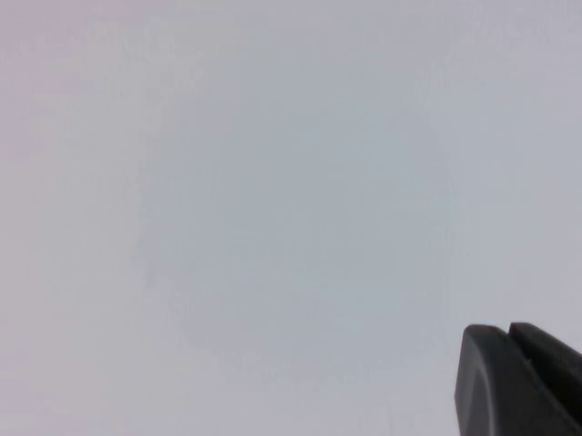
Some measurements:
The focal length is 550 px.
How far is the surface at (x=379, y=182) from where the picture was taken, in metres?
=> About 0.439 metres.
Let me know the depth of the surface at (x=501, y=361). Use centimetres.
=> 9.3 centimetres, roughly.
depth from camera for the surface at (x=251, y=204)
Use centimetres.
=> Looks like 44.6 centimetres.
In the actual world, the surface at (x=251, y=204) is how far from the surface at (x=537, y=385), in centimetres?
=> Around 36.9 centimetres.
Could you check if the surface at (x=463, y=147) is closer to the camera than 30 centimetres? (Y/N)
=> N
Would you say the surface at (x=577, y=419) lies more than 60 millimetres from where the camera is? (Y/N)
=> Y
